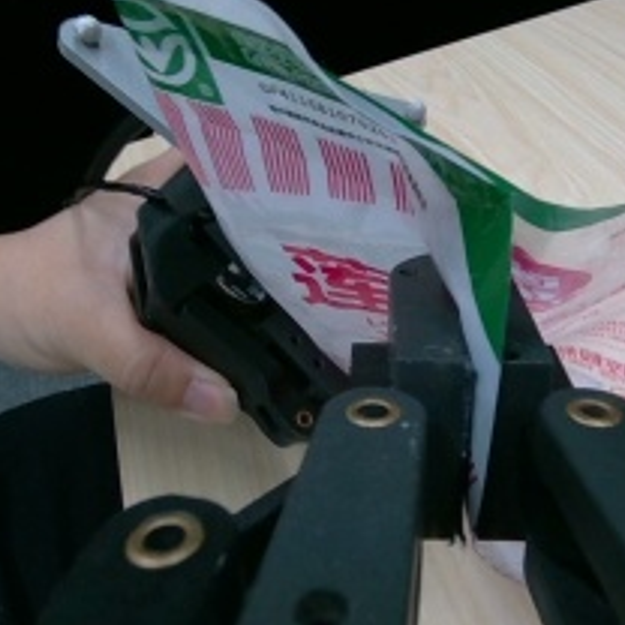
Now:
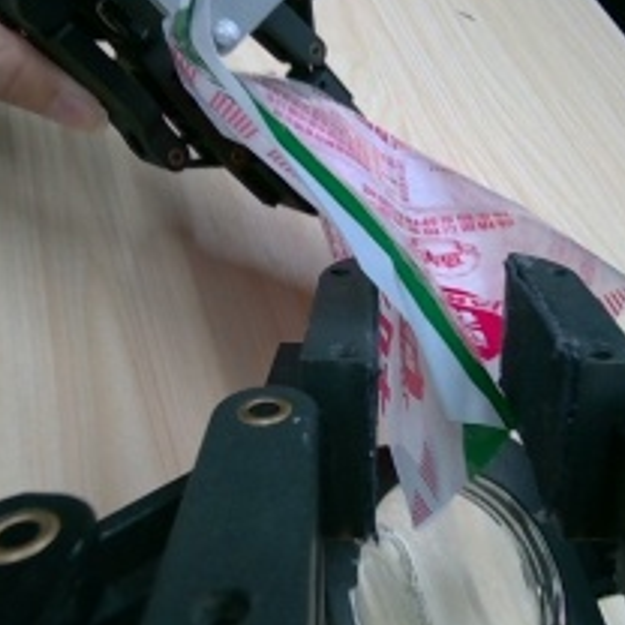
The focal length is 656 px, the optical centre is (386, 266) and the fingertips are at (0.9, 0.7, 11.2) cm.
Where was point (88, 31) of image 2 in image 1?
[211, 300]
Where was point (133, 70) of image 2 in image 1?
[254, 332]
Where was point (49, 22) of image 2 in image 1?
[176, 296]
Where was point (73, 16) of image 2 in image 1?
[198, 289]
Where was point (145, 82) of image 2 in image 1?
[267, 346]
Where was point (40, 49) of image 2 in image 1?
[173, 340]
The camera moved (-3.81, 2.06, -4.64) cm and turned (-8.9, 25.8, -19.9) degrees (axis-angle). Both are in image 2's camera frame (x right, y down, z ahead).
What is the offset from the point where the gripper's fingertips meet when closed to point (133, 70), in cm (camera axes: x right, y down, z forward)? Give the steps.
Match in image 1: (254, 332)
Lens distortion: small
With the camera's turn undone = (254, 332) rotated by (8.9, -25.8, 19.9) degrees = (-106, 113)
Shift in x = -106 - 133 = -239 px
Pixels from centre = -106 - 386 = -492 px
Depth = (focal length * move right - pixels from centre * move ahead) / shift = (656 * (-3.81) - (-492) * (-4.64)) / (-239) = (-2499.36 - 2282.88) / (-239) = -4782.24 / (-239) = 20.0 cm
Right of the camera = (x - centre x) * depth / focal length = (133 - 386) * 20.0 / 656 = -7.7 cm
Down from the camera = (y - centre y) * depth / focal length = (70 - 266) * 20.0 / 656 = -6.0 cm
From the fingertips = (right, down, depth) - fingertips = (-7.7, -6.0, 20.0) - (0.9, 0.7, 11.2) = (-8.6, -6.7, 8.8) cm
Would the fingertips close on that exact spot? no
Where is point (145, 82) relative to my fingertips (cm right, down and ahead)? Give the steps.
Match in image 1: (267, 346)
Lens distortion: small
With the camera's turn undone = (267, 346) rotated by (8.9, -25.8, 19.9) degrees = (-92, 136)
Shift in x = -92 - 145 = -237 px
Pixels from centre = -92 - 386 = -478 px
Depth = (focal length * move right - pixels from centre * move ahead) / shift = (656 * (-3.81) - (-478) * (-4.64)) / (-237) = (-2499.36 - 2217.92) / (-237) = -4717.28 / (-237) = 19.9 cm
Right of the camera = (x - centre x) * depth / focal length = (145 - 386) * 19.9 / 656 = -7.3 cm
Down from the camera = (y - centre y) * depth / focal length = (82 - 266) * 19.9 / 656 = -5.6 cm
From the fingertips = (right, down, depth) - fingertips = (-7.3, -5.6, 19.9) - (0.9, 0.7, 11.2) = (-8.2, -6.3, 8.7) cm
Would the fingertips close on that exact spot? no
